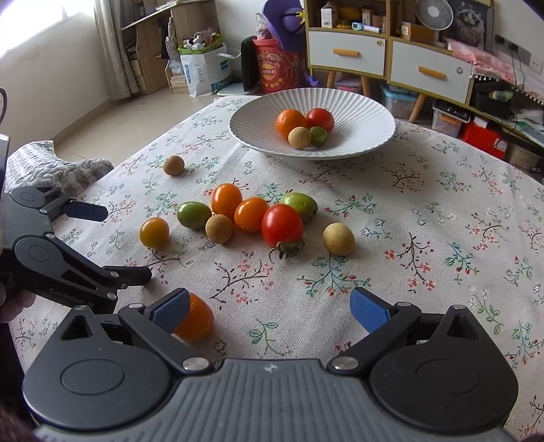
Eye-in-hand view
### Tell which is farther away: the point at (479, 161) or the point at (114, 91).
the point at (114, 91)

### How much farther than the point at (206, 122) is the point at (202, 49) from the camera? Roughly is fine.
772 millimeters

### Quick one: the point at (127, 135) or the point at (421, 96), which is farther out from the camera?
the point at (127, 135)

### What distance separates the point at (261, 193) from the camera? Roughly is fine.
263 millimeters

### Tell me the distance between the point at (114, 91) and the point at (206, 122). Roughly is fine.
2042 millimeters

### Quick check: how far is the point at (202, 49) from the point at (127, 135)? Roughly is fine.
677 millimeters

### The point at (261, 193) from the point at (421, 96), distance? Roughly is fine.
1059 millimeters

